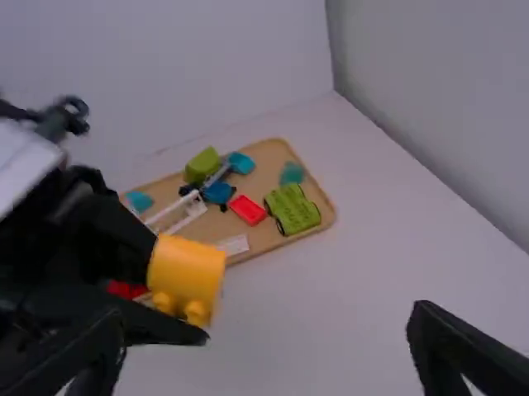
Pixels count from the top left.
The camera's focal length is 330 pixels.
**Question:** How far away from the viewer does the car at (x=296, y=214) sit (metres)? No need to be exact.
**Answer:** about 0.47 metres

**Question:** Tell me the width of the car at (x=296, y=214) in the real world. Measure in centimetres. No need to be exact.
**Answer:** about 6 centimetres

